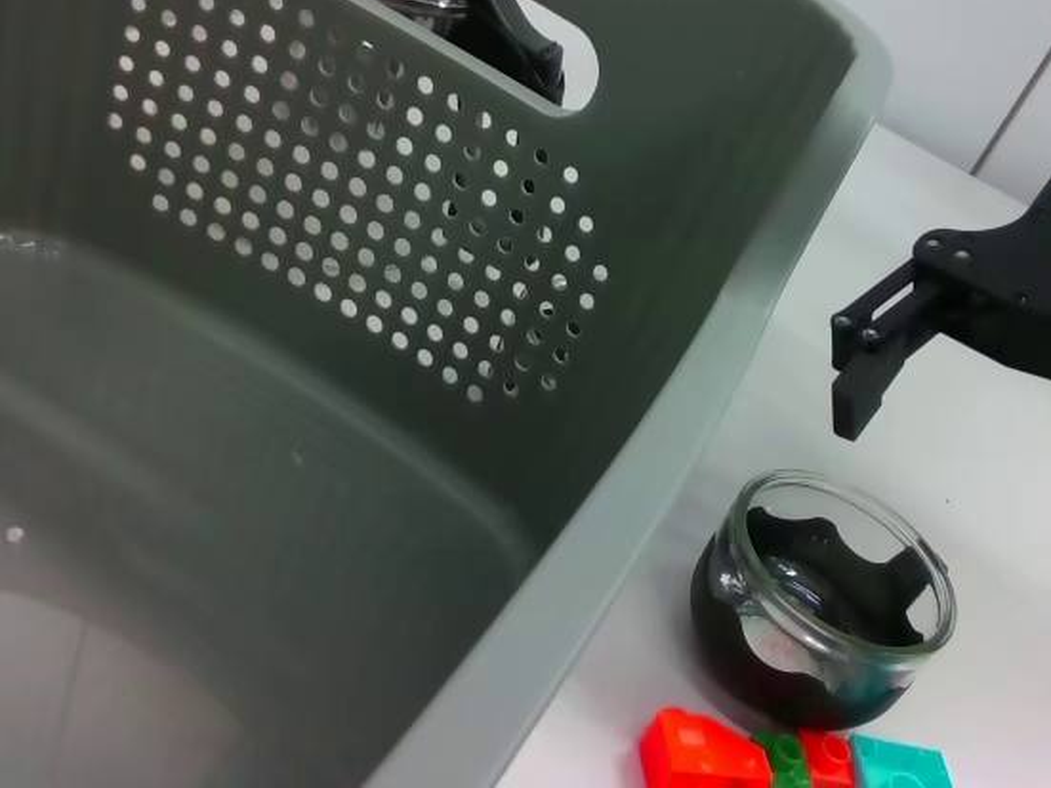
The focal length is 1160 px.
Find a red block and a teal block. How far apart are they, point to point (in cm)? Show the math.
Red block: pixel (689, 750), depth ≈ 32.2 cm
Teal block: pixel (908, 760), depth ≈ 35.6 cm
Difference across the image ≈ 7.1 cm
Depth difference = 35.6 - 32.2 = 3.4 cm
Distance = √(difference across the image² + depth difference²) = √(7.1² + 3.4²) = 7.9 cm
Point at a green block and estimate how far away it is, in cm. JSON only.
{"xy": [786, 754], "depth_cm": 34.4}
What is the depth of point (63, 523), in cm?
31.3
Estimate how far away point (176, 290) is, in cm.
39.1
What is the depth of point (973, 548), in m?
0.477
